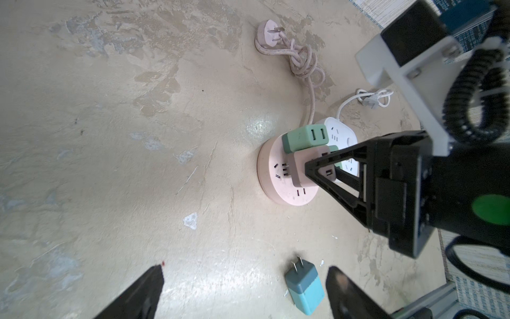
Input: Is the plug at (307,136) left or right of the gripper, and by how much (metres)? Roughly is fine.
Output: 0.08 m right
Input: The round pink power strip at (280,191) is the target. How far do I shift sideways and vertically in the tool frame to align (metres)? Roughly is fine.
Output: 0.05 m right and 0.06 m down
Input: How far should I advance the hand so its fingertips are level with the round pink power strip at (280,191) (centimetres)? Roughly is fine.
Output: 13 cm
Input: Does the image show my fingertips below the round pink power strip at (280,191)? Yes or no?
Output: yes
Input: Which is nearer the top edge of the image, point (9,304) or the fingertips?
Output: the fingertips
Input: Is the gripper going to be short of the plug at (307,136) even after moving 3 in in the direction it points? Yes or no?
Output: yes
